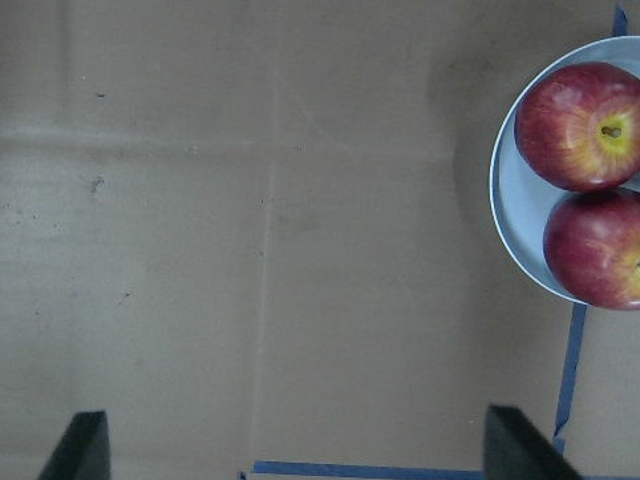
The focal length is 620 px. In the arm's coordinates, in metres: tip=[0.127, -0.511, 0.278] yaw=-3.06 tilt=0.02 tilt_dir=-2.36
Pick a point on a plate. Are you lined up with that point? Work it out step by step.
Plate: pixel (523, 200)
Going straight down, the gripper lands at: (260, 250)
Offset right in the image ≈ 0.180 m
Offset up in the image ≈ 0.031 m
Image right, in the arm's axes = (cos(yaw), sin(yaw)) = (cos(-3.06), sin(-3.06)) = (-0.997, -0.082)
Image up, in the arm's axes = (-sin(yaw), cos(yaw)) = (0.082, -0.997)
Move = offset right × image right + offset up × image up = 0.180 × (-0.997, -0.082) + 0.031 × (0.082, -0.997) = (-0.177, -0.046) m
Goal = tip + move = (0.127, -0.511) + (-0.177, -0.046) = (-0.050, -0.557) m
Distance to move = √((-0.177)² + (-0.046)²) = 0.183 m
Lined up (within 0.02 m)? 0.183 ≥ 0.02, so no
